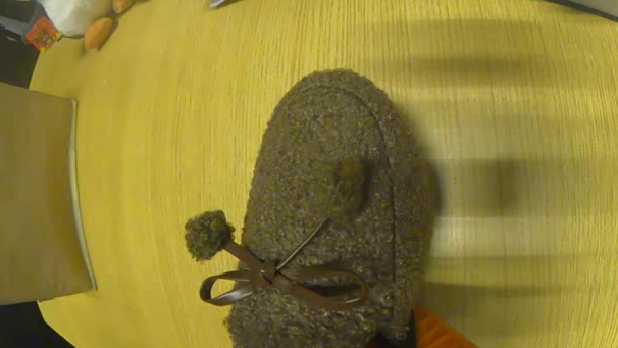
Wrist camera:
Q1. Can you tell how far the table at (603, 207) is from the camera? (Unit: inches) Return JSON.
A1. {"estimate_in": 5.1}

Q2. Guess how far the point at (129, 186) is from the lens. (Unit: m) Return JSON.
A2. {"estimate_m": 0.291}

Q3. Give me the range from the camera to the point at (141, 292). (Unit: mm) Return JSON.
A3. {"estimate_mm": 289}

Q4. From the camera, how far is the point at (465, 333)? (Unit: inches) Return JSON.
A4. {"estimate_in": 6.3}

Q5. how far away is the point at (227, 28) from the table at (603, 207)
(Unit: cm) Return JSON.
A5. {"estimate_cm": 30.1}

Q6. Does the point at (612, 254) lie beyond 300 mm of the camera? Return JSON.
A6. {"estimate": false}

